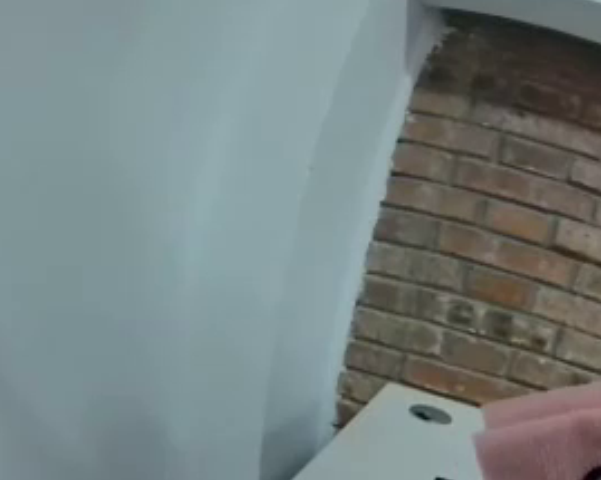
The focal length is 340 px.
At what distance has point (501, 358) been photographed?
1.499 feet

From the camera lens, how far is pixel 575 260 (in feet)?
1.410

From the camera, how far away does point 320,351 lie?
55.0 centimetres

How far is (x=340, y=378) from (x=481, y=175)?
1.433 ft

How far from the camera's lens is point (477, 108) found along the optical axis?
1.825 ft

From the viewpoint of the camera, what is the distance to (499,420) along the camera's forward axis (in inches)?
3.82

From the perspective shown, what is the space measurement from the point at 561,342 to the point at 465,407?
20.0cm

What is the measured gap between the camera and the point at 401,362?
539 millimetres

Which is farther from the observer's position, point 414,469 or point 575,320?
point 575,320

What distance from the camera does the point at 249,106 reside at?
1.540 ft

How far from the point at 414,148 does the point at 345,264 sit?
0.236 m

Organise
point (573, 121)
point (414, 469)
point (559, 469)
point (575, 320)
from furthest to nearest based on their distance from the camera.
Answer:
1. point (573, 121)
2. point (575, 320)
3. point (414, 469)
4. point (559, 469)

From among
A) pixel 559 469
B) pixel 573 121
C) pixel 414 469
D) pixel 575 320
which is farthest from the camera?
pixel 573 121

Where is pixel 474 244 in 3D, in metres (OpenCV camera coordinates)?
(0.275, -0.006, 0.514)

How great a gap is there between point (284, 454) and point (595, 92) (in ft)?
2.681

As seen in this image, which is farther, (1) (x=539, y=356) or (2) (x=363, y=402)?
(2) (x=363, y=402)

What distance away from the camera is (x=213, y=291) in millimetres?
435

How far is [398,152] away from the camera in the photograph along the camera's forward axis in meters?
0.607

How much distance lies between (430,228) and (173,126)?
392mm

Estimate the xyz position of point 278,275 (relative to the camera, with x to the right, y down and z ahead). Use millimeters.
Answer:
(-28, 43, 446)

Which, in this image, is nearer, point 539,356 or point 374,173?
point 539,356

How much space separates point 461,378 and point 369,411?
0.631ft

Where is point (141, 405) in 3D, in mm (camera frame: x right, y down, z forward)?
(-216, 189, 420)
